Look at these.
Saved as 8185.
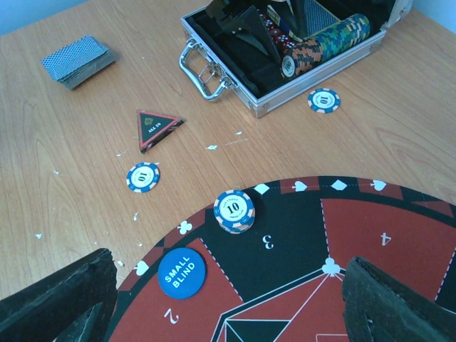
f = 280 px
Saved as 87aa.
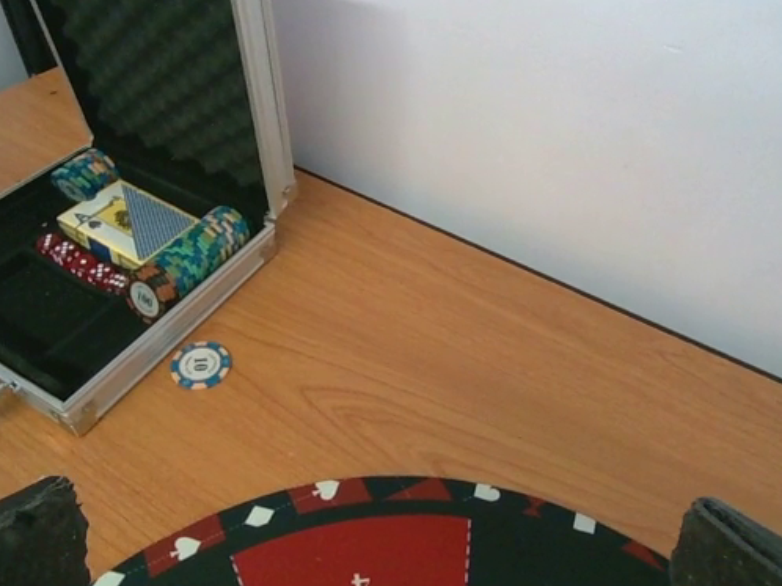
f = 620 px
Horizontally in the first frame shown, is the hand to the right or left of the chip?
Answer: right
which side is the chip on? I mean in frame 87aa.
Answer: left
